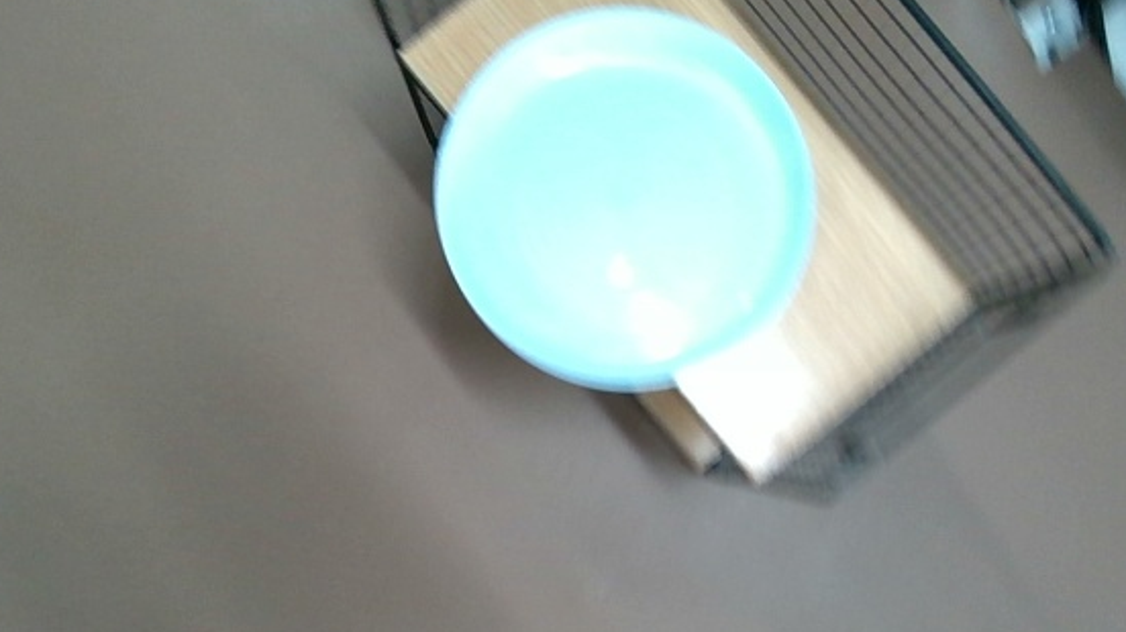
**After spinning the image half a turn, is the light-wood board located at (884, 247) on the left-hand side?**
yes

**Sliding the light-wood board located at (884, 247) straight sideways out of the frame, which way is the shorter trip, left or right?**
right

